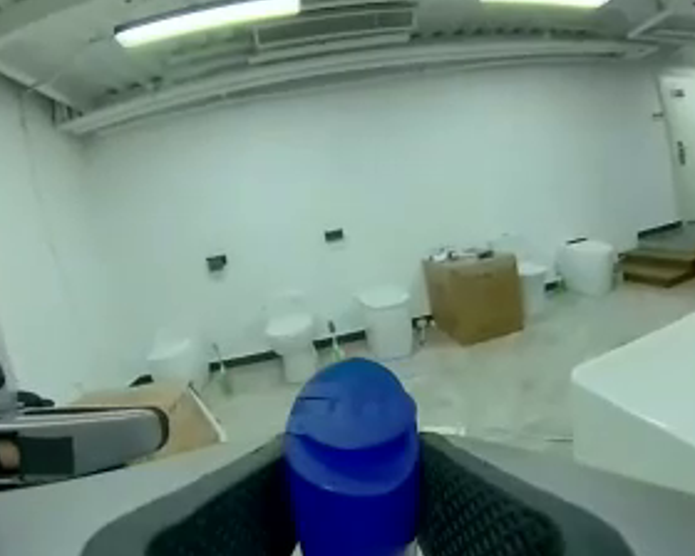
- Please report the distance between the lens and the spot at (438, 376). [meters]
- 2.521 meters.
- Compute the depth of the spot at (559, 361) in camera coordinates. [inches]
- 88.7 inches.
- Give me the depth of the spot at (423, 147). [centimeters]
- 345.1 centimeters.
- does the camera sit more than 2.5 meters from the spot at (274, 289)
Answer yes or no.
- Yes.
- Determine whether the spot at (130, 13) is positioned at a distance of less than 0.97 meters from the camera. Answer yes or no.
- No.
